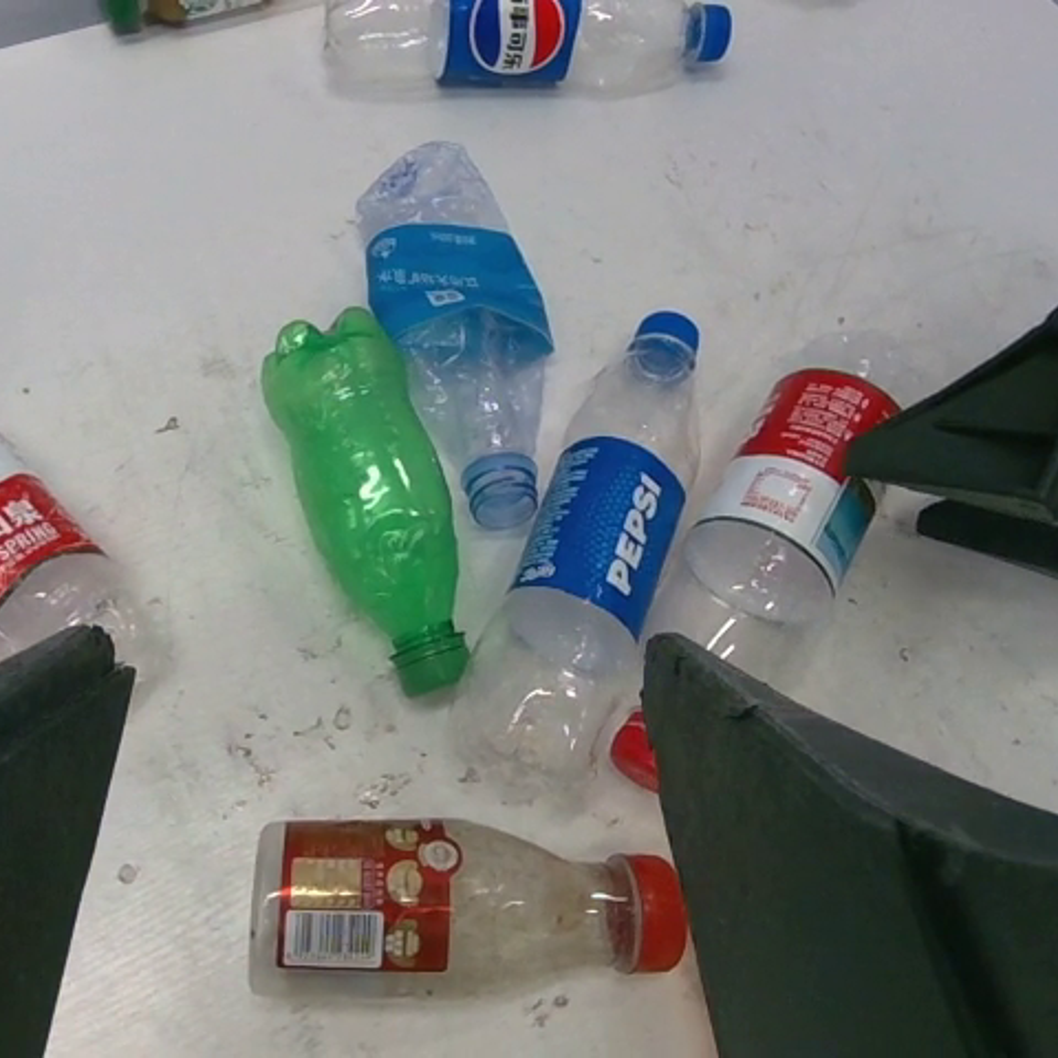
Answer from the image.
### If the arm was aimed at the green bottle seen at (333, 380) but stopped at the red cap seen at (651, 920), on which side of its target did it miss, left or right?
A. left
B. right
B.

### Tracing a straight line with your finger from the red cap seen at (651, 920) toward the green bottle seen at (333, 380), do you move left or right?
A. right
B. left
B.

